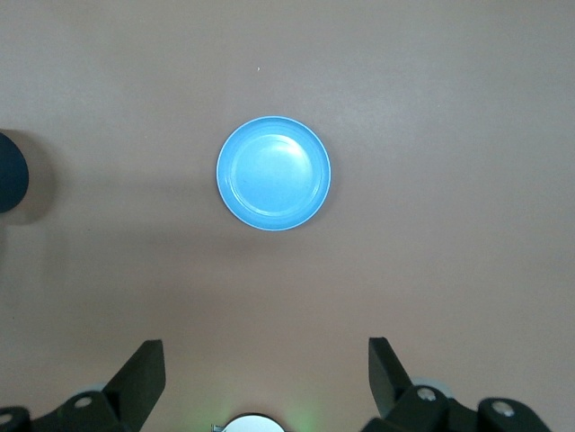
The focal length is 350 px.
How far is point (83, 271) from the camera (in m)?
0.67
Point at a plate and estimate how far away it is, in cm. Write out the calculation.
Position in the image: (274, 170)
Opposite edges: (216, 173), (330, 173)
Span in the image = 330 - 216 = 114 px
Actual span: about 19.5 cm
Depth = focal length * actual span / span in the image = 350 * 19.5 / 114 = 59.9 cm
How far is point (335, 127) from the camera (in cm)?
59.7
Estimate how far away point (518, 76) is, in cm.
57.2
